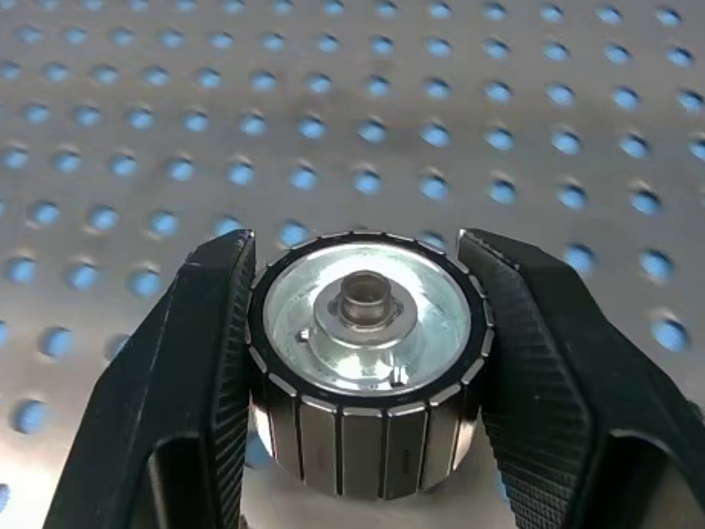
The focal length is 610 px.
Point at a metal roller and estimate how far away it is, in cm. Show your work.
Pixel: (372, 329)
Endpoints: (370, 233), (370, 497)
Span in the image = 497 − 233 = 264 px
True span ≈ 3.8 cm
Distance = focal length × true span ÷ span in the image = 610 × 3.8 ÷ 264 = 8.8 cm
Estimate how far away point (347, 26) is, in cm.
18.6
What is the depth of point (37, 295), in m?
0.142
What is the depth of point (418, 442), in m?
0.077
